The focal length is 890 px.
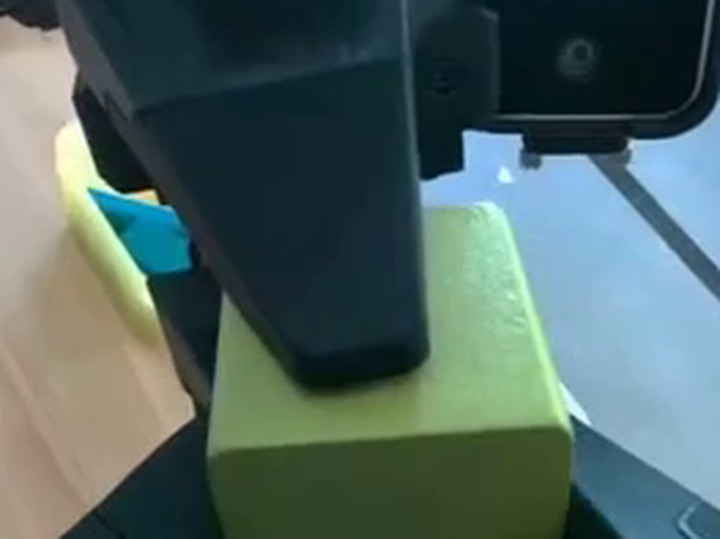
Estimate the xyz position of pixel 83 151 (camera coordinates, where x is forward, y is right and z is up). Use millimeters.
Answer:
(505, -161, 69)

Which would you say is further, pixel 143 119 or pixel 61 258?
pixel 61 258

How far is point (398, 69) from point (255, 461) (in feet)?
0.15

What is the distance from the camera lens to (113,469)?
458mm

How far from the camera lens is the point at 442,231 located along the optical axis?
0.327 feet

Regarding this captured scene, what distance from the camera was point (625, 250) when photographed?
1993 millimetres

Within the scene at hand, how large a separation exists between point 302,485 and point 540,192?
2.00 m

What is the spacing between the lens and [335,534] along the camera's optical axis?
0.272 feet

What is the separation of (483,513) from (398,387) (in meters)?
0.01

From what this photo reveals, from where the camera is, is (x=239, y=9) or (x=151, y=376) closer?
(x=239, y=9)

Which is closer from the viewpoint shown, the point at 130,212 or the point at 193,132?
the point at 193,132

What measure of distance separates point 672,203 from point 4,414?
1928 millimetres

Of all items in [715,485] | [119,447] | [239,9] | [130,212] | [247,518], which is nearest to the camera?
[247,518]

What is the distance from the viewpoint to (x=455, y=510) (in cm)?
8.2

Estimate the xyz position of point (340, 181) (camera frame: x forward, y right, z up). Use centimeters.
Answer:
(9.0, -0.2, 0.9)

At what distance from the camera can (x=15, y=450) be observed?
1.463ft

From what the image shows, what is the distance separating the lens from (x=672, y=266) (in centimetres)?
200.7

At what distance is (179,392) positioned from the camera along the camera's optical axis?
0.50 metres

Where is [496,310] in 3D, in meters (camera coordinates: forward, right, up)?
(0.089, 0.013, -0.004)

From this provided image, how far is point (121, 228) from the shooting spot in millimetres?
511

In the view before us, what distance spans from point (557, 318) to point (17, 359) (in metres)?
1.45

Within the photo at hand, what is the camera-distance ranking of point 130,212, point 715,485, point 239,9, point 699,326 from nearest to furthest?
point 239,9 → point 130,212 → point 715,485 → point 699,326
